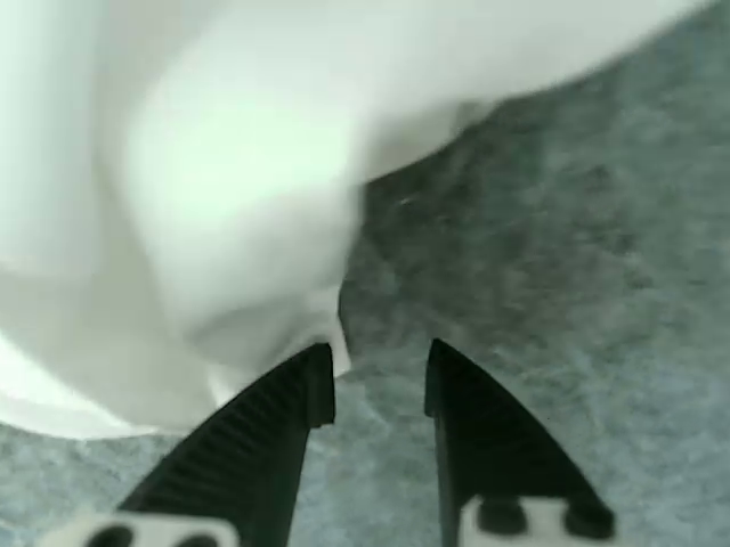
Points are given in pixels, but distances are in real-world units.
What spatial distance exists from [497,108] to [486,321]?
0.172 ft

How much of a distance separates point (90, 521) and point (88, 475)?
0.083 meters

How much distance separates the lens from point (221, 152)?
0.121 meters

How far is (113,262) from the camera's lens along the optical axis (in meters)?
0.132

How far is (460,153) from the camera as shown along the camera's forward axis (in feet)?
0.357

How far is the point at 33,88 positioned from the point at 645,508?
213mm

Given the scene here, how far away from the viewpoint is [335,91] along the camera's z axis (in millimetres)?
109

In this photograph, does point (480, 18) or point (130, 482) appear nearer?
point (480, 18)

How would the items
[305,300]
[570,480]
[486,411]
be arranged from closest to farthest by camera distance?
[570,480] → [486,411] → [305,300]

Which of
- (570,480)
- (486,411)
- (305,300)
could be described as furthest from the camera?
(305,300)

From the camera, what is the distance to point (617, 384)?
143 mm

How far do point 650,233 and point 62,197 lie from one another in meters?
0.138

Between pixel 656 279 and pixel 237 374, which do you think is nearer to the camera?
pixel 656 279

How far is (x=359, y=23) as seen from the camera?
9.9 cm

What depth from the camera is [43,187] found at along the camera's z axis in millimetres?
120

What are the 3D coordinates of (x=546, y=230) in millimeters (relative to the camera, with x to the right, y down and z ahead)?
(42, -10, 118)

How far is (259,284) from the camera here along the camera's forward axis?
136 mm

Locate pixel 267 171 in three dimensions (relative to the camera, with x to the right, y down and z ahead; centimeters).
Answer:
(-2.3, -2.5, 12.2)

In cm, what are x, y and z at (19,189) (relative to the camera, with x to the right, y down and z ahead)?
(-7.9, -2.0, 11.9)

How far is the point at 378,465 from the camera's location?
155mm

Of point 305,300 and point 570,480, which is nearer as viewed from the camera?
point 570,480

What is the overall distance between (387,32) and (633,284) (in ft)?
0.274
